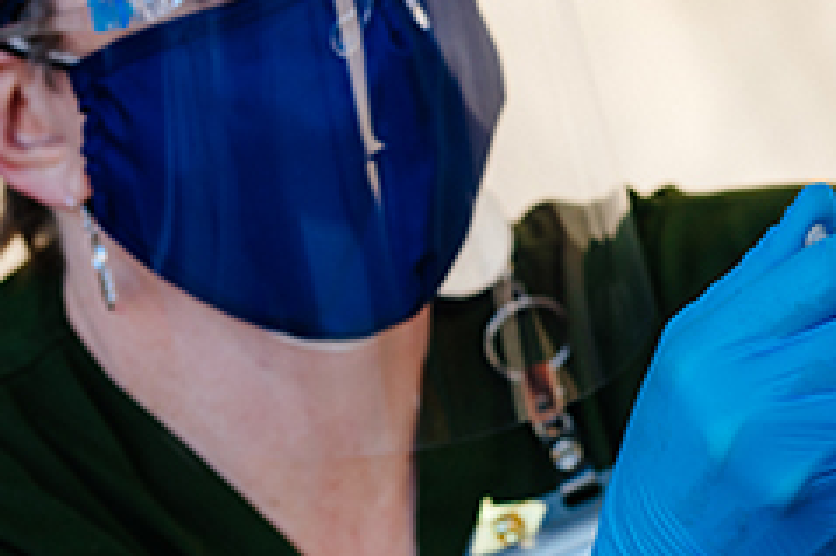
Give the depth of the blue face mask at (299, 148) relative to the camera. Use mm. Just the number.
726
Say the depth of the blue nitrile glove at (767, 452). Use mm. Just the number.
601
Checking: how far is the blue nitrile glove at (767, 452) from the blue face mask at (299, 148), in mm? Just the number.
218
